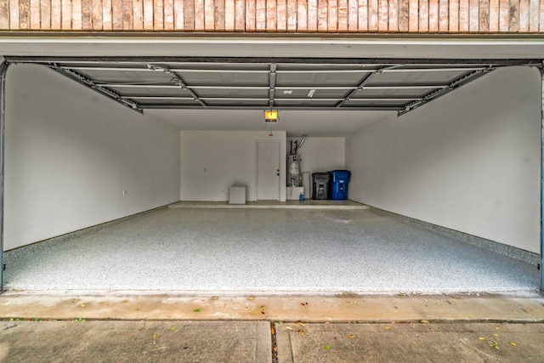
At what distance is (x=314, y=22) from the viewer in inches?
76.8

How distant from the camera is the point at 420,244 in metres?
3.76

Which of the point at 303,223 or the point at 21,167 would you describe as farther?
the point at 303,223

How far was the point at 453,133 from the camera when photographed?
4168 millimetres

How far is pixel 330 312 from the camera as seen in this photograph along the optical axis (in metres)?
1.98

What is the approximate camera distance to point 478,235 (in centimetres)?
368

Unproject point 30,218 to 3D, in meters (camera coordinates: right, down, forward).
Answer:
(-3.05, 0.47, 3.23)

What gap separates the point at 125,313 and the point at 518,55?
13.0 ft

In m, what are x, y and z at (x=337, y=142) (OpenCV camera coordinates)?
(2.42, -1.45, 9.54)

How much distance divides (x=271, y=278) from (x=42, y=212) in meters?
3.21

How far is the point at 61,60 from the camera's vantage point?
7.66 feet

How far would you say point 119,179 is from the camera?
508cm

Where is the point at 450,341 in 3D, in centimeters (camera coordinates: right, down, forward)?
(117, 105, 168)

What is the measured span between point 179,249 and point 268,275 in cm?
149

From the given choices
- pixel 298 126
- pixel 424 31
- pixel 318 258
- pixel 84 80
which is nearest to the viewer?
pixel 424 31

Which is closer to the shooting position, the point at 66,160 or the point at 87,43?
the point at 87,43

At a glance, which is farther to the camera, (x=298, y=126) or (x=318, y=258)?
(x=298, y=126)

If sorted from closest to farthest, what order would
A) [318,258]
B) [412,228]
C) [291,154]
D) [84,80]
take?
[318,258] → [84,80] → [412,228] → [291,154]

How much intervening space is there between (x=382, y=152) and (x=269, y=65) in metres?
4.59

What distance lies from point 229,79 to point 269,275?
2.85 m

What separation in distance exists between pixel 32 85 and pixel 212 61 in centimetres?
267

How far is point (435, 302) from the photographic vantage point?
7.05 ft

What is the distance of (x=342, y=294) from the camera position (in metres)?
2.26
